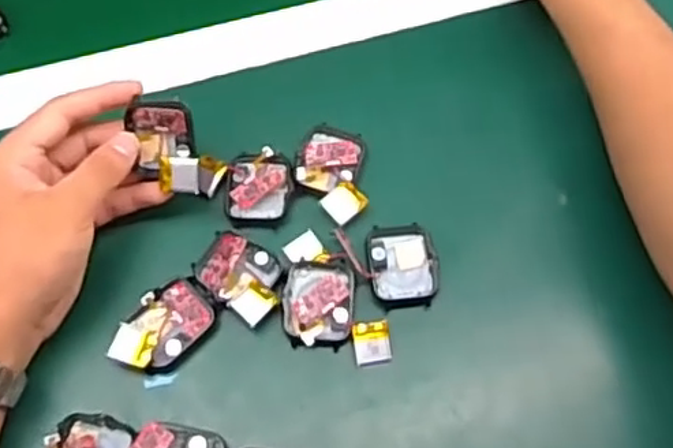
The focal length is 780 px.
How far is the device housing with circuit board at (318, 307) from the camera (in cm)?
43.2
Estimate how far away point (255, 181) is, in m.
0.46
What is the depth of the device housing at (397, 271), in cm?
44.4
